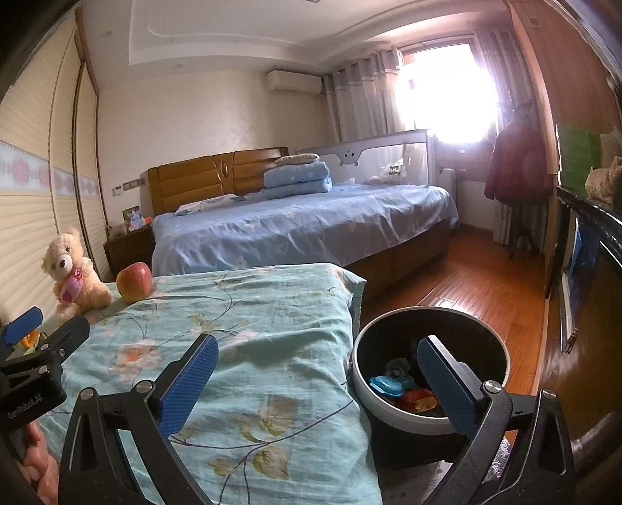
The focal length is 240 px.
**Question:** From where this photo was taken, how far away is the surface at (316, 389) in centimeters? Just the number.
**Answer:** 19.7

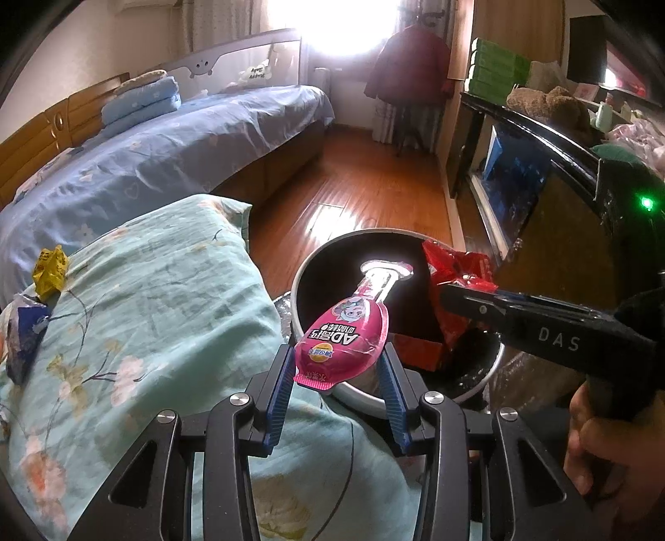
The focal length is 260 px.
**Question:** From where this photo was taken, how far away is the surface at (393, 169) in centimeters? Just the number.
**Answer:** 153.9

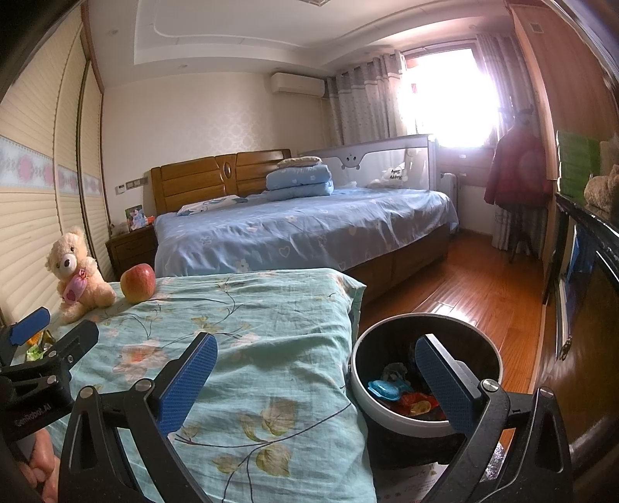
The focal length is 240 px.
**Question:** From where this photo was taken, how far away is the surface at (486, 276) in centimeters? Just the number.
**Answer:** 131.3

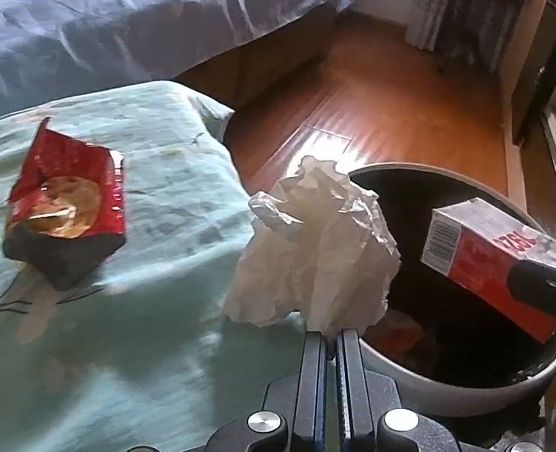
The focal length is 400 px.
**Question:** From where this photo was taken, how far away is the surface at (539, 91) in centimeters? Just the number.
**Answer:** 90.0

